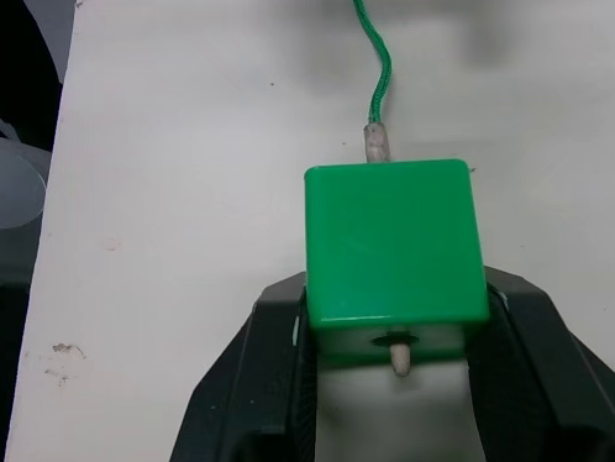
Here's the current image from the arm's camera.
[request] For the log: distance between the spot at (482,145) and the darker green block @ (395,245)? Tell me briefly.
[reply] roughly 0.056 meters
[request] Who's closer to the camera, the spot at (330,441) or the spot at (104,48)? Tell me briefly.
[reply] Looks like the spot at (330,441).
[request] how far the spot at (492,164) from the spot at (330,441)
Tell me briefly.
[reply] Straight line: 0.074 meters.
[request] Quick one: depth of the spot at (383,253)? Tell me briefly.
[reply] It's roughly 0.077 meters from the lens.
[request] If I'm looking through this camera, how far away is the darker green block @ (395,245)? Tell me briefly.
[reply] 0.077 meters, roughly.
[request] Which of the spot at (482,145) and the spot at (483,8) is at the greater distance from the camera? Tell me briefly.
[reply] The spot at (483,8) is further away.
